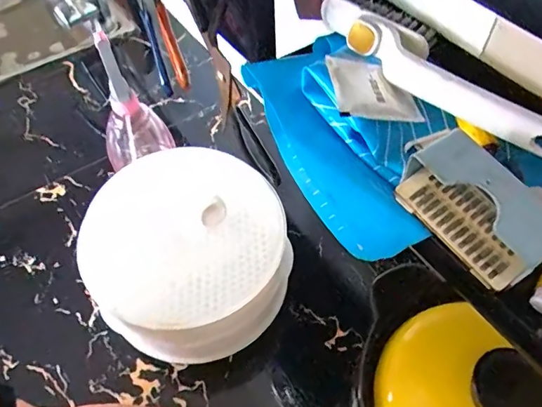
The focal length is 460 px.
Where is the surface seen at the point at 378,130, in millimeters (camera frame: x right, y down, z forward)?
(76, -52, 326)

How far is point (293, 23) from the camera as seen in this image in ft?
1.506

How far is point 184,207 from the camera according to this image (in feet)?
1.363

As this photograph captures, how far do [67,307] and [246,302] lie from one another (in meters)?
0.260

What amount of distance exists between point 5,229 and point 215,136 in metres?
0.317

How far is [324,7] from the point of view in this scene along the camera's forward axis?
387 millimetres

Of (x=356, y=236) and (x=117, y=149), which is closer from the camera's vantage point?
(x=356, y=236)

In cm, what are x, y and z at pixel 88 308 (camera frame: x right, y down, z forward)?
(-21.8, 12.5, 54.6)

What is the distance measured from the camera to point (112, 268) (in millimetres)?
429

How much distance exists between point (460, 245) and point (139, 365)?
0.375 meters

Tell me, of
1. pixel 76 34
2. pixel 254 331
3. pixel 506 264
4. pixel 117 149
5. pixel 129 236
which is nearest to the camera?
pixel 506 264

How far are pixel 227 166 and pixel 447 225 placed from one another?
0.250 m

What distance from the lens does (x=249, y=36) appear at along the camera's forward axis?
39.9cm

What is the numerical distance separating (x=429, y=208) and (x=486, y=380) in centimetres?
15.3

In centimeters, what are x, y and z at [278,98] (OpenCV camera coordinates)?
(0.6, -8.0, 35.1)

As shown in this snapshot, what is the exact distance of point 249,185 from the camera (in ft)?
1.535

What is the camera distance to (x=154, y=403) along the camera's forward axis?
0.480 m

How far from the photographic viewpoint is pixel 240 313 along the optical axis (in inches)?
16.72

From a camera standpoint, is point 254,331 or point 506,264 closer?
point 506,264

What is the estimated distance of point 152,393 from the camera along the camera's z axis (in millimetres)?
488

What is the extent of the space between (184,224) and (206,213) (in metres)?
0.023

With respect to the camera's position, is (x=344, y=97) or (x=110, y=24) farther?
(x=110, y=24)

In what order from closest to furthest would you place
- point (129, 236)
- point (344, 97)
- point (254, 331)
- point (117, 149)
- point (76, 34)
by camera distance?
1. point (344, 97)
2. point (129, 236)
3. point (254, 331)
4. point (117, 149)
5. point (76, 34)
